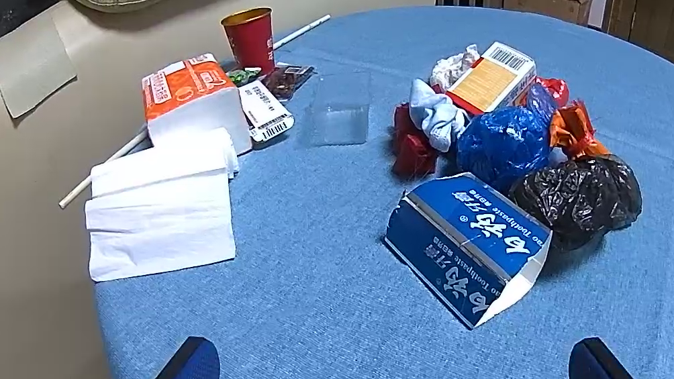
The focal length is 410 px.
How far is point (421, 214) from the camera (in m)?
0.254
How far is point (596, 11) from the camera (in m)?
2.131
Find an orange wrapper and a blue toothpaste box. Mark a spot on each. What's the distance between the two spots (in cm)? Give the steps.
Orange wrapper: pixel (572, 133), depth ~ 30.6 cm
Blue toothpaste box: pixel (479, 251), depth ~ 22.9 cm
Offset across the image ~ 13.2 cm
Depth offset = 30.6 - 22.9 = 7.7 cm
Straight-line distance = sqrt(offset across the image**2 + depth offset**2) = sqrt(13.2**2 + 7.7**2) = 15.3 cm
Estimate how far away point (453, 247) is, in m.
0.239
